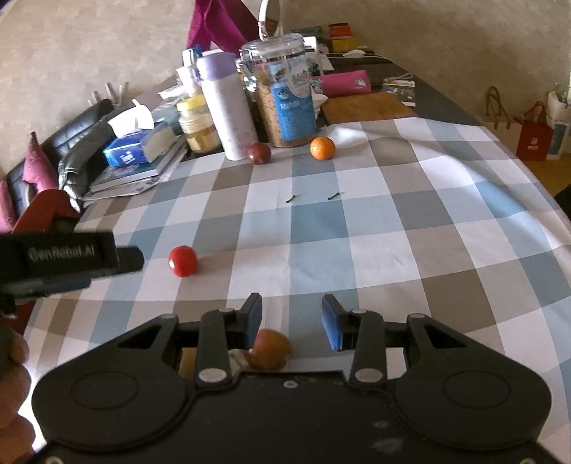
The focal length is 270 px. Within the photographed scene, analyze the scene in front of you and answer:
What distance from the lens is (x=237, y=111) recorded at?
1.312ft

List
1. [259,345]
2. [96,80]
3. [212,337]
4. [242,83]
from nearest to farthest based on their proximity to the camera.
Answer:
[212,337], [259,345], [242,83], [96,80]

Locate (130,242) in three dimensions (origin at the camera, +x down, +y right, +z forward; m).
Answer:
(0.013, -0.252, 0.362)

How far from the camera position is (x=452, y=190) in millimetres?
310

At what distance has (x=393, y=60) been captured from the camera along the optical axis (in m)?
1.226

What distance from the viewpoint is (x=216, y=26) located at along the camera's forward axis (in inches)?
24.78

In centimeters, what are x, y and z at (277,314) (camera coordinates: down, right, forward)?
(7.5, -1.4, 24.2)

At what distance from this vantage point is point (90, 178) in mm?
652

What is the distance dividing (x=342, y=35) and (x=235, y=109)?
114.7 centimetres

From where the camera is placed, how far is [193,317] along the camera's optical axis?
0.835 ft

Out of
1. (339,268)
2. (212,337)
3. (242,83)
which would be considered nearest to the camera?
(212,337)

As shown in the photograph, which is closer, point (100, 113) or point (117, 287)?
point (117, 287)

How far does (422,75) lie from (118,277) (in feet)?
5.692

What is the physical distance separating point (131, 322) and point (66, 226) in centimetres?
44.6

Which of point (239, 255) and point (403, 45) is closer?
point (239, 255)

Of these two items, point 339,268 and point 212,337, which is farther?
point 339,268

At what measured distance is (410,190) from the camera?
0.323 meters

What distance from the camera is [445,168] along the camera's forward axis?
13.17 inches

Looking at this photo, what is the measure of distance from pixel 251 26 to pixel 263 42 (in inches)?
31.47

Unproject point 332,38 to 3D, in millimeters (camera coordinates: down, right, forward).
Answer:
(-1029, 208, 1117)

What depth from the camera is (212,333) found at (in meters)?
0.075

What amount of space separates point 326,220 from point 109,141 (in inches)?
34.24

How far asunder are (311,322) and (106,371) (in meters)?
0.199
